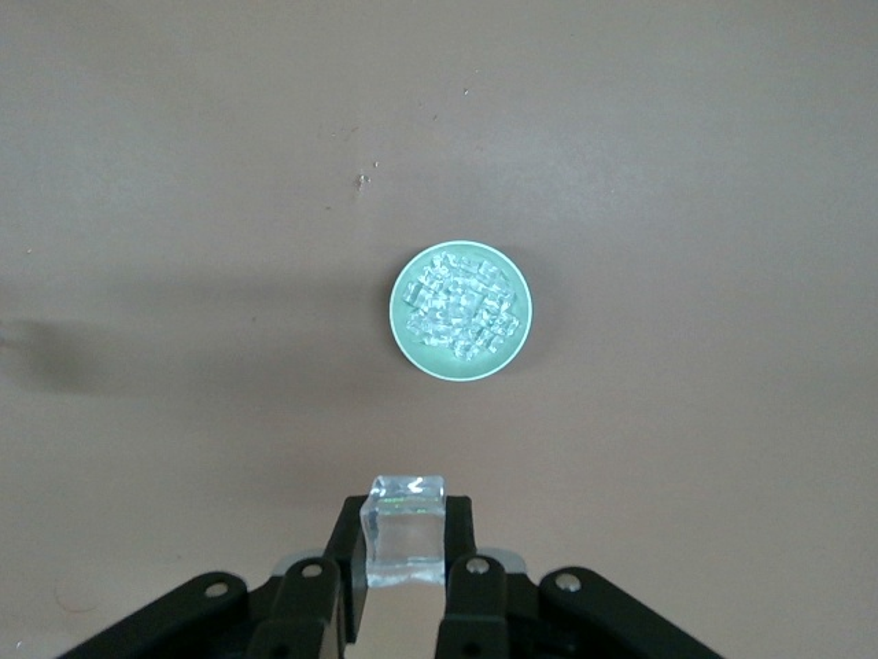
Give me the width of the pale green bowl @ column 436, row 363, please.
Looks like 135 millimetres.
